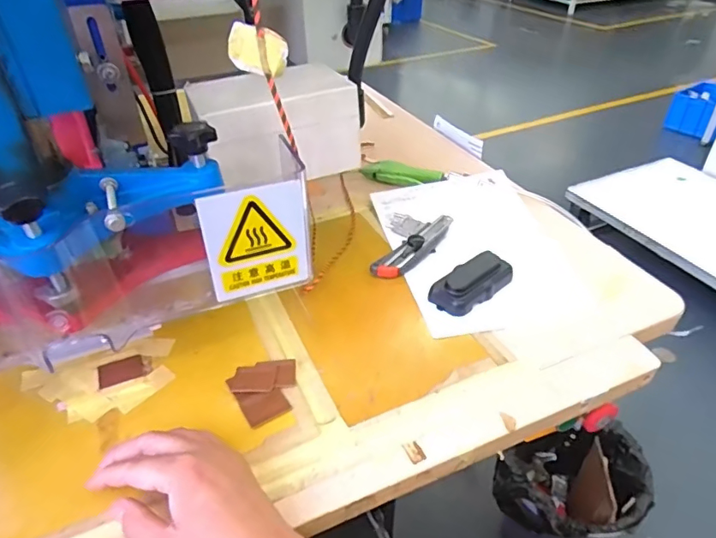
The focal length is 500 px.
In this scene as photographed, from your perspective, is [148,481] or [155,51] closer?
[148,481]

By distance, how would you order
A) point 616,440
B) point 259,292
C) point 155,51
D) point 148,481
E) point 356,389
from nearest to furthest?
point 148,481, point 259,292, point 356,389, point 155,51, point 616,440

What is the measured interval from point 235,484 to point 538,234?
509 mm

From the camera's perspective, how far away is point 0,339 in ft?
1.285

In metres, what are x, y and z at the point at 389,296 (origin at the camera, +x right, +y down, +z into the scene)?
(0.036, 0.032, 0.575)

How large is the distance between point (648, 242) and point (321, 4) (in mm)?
1681

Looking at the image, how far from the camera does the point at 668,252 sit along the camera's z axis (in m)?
1.765

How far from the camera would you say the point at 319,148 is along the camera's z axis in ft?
1.679

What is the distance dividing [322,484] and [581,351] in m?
0.285

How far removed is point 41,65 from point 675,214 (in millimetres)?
2197

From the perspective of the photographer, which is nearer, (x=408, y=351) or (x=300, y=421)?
(x=300, y=421)

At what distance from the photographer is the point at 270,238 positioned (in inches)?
15.78

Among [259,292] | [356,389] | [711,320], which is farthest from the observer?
[711,320]

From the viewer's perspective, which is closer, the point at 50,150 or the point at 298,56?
the point at 50,150

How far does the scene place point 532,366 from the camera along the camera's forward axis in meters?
0.484

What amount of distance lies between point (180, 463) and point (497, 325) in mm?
346

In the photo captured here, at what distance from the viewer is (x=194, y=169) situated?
1.330 feet

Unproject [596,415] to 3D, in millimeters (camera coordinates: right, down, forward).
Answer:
(246, 151, 513)

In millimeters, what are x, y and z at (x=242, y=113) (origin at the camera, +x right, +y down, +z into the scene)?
(-106, -143, 457)

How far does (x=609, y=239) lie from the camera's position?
2.006 m

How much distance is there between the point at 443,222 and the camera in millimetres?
666

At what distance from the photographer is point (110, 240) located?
36.8cm

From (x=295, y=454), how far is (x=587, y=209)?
1.930 m
